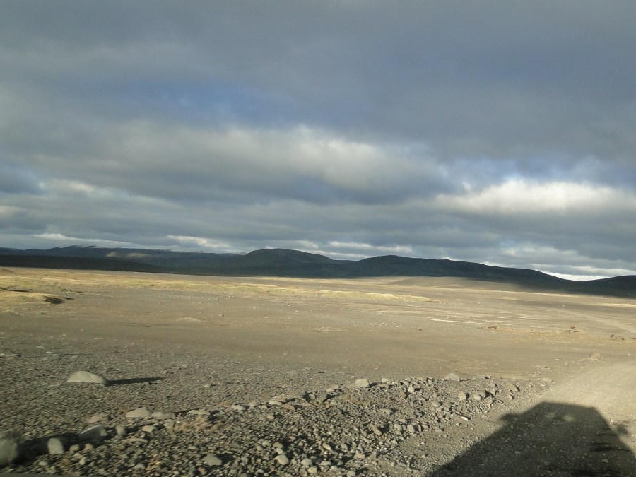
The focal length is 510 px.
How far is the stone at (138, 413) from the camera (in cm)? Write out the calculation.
Edges: (125, 413), (152, 413)
Actual size ~ 38.2 cm
Apparent size = 152 - 125 = 27 px
Distance from the camera = focal length * actual size / apparent size = 510 * 38.2 / 27 = 721.6 cm
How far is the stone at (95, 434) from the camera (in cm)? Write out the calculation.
Edges: (79, 439), (106, 429)
Actual size ~ 35.7 cm
Apparent size = sqrt((106 - 79)**2 + (439 - 429)**2) = 29 px
Distance from the camera = focal length * actual size / apparent size = 510 * 35.7 / 29 = 627.8 cm
